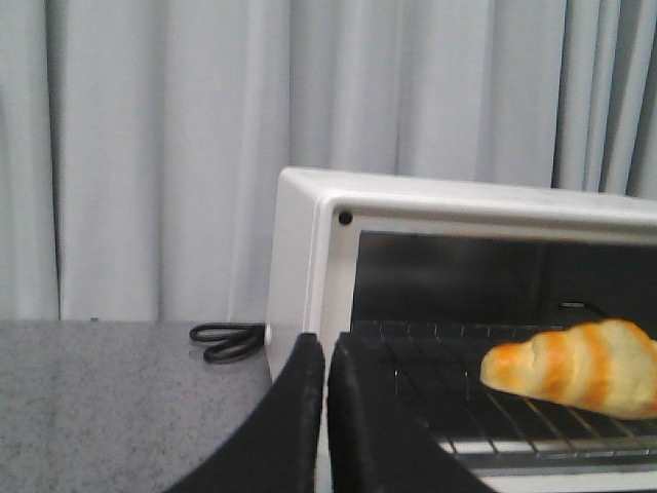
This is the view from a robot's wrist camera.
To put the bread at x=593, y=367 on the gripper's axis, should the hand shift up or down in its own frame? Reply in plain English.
Move the gripper down.
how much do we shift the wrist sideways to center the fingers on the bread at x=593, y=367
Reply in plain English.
It's 6.3 inches to the right.
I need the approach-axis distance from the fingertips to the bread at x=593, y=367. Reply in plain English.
6.2 inches in the pointing direction.
